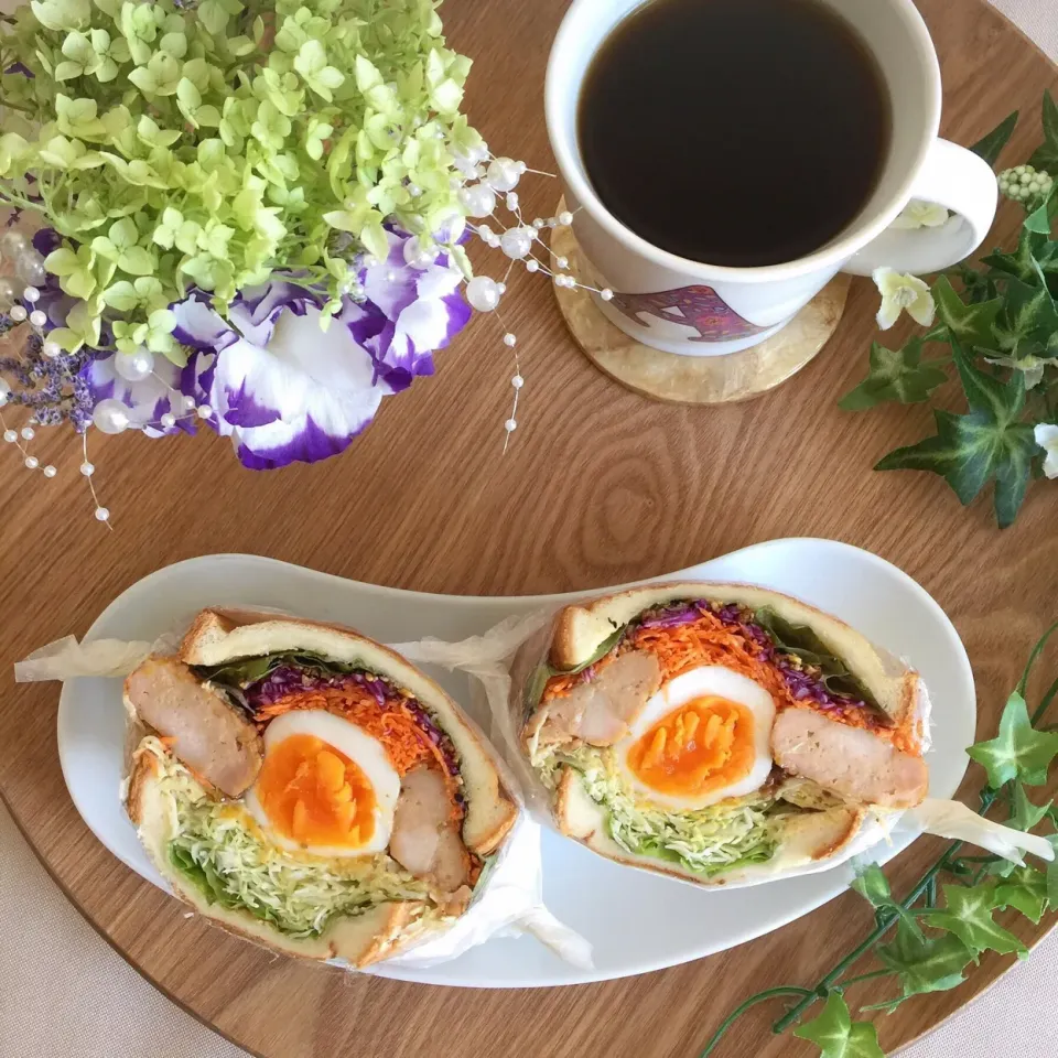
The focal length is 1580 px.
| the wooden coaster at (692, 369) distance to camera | 0.469 m. |
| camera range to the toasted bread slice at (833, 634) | 0.447 m. |
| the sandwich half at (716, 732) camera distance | 0.454 m. |
